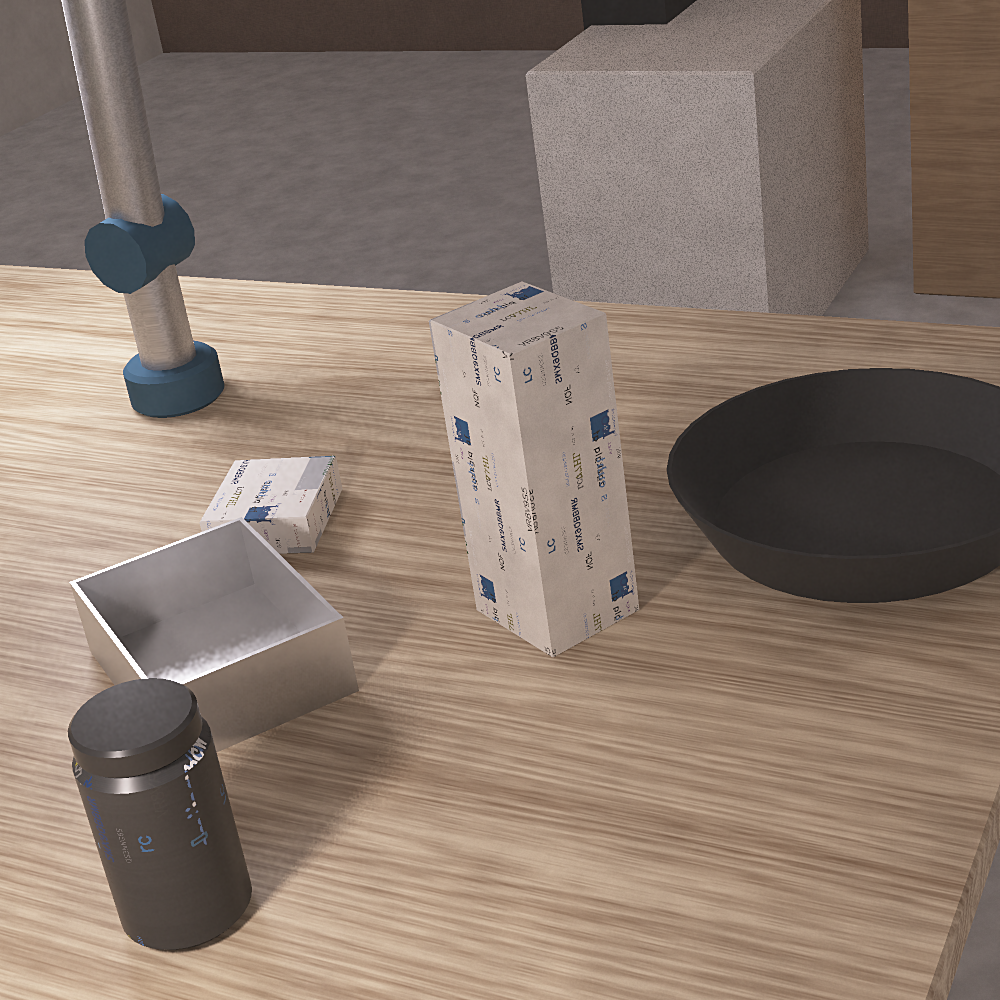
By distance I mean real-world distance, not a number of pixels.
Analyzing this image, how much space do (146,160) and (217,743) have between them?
0.503 meters

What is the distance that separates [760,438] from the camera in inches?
45.41

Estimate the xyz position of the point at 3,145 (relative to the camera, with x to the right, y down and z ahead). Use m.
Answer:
(-1.267, -0.904, 4.457)

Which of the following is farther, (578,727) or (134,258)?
(134,258)

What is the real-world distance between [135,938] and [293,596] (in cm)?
26.3

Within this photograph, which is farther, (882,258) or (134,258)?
(882,258)

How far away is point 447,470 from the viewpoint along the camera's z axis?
1.213m

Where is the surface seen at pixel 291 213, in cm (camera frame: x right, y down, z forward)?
(-44.1, -60.6, 369.7)

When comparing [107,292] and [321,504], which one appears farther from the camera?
[107,292]

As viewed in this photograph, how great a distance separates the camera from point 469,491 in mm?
998

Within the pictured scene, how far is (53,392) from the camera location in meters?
1.423

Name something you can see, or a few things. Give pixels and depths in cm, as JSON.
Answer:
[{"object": "bin", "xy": [217, 623], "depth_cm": 107.2}]

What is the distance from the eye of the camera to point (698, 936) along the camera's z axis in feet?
2.589

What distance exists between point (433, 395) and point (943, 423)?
387 mm

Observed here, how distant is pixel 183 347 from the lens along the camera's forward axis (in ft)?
4.407

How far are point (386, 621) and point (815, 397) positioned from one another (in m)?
0.331

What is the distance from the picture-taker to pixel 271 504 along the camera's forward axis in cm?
114.5

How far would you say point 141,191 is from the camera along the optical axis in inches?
50.25
